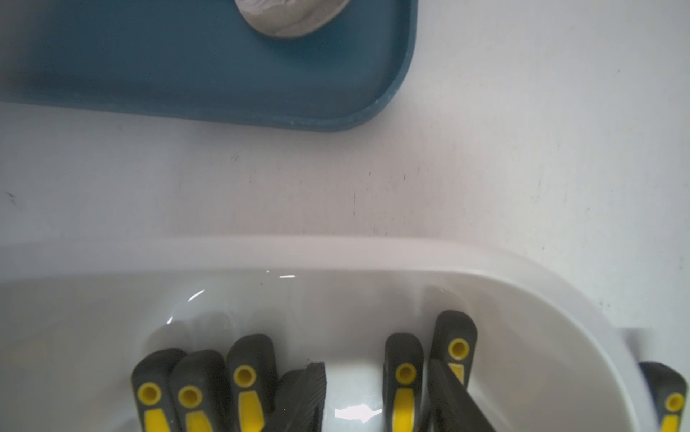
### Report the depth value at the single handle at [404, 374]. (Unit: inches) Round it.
4 in

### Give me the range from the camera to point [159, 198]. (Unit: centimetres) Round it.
11 cm

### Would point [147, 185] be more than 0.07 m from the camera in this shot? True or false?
true

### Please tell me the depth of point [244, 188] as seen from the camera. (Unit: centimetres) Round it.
11 cm

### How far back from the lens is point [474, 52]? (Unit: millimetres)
113 mm

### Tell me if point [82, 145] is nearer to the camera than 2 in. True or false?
false

